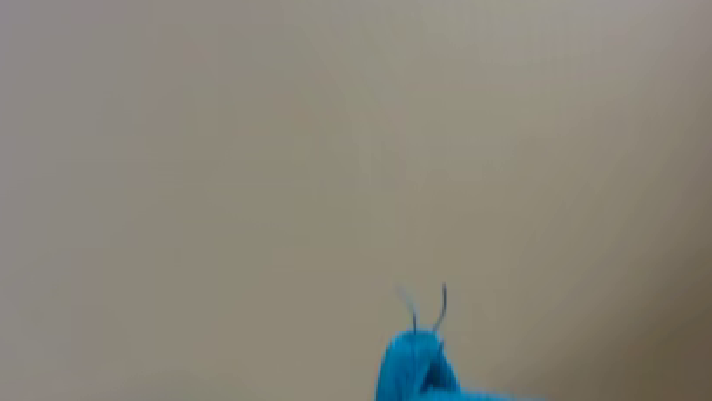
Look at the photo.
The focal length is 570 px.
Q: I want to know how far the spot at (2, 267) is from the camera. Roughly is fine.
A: 280 millimetres
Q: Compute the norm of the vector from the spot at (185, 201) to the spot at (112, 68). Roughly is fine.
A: 69 millimetres
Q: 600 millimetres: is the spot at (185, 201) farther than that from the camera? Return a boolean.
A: false
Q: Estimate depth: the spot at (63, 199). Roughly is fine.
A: 282 millimetres
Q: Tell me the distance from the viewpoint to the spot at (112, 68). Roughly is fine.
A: 269 millimetres
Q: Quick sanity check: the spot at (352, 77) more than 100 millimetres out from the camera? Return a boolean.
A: true
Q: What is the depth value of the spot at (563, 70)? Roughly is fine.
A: 293 millimetres
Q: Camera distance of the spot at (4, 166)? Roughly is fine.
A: 275 millimetres
